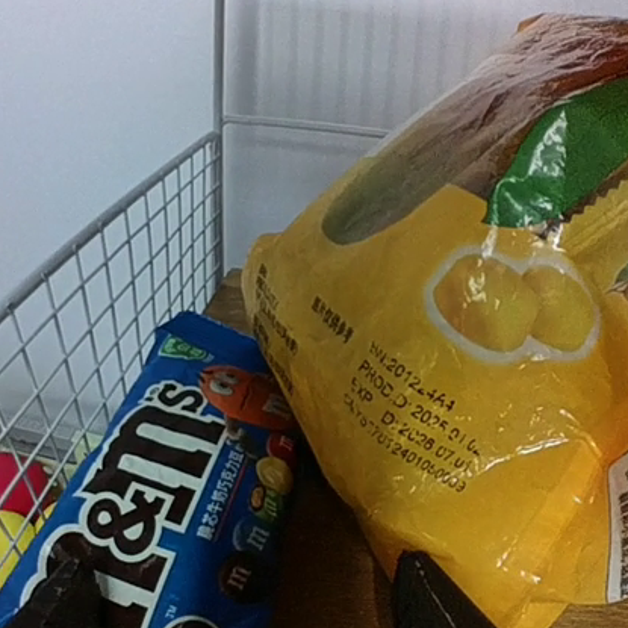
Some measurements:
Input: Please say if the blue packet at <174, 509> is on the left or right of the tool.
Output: left
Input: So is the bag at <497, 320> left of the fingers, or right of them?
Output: right
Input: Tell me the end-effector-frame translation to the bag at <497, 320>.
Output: right by 4.6 cm; up by 5.0 cm; forward by 1.6 cm
